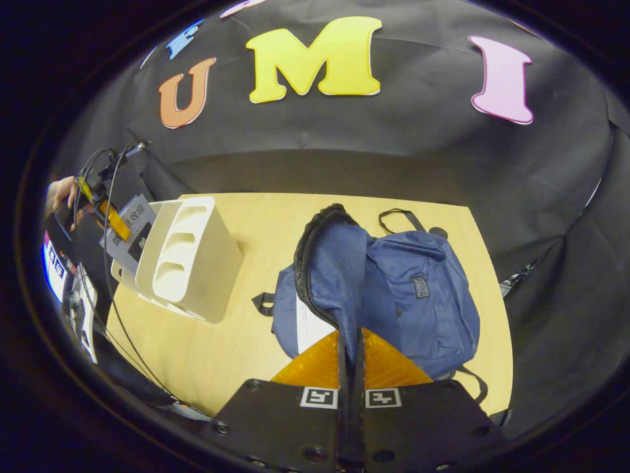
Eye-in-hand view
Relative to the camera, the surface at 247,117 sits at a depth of 56.9 cm.
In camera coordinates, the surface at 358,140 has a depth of 54.1 cm.
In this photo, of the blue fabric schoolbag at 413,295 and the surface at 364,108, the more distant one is the surface at 364,108.
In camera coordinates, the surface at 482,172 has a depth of 46.9 cm.
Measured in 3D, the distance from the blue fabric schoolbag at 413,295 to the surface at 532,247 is 70.5 cm.
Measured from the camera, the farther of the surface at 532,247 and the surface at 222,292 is the surface at 532,247.
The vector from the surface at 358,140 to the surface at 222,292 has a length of 55.2 cm.
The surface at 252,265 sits 53.1 cm from the camera.
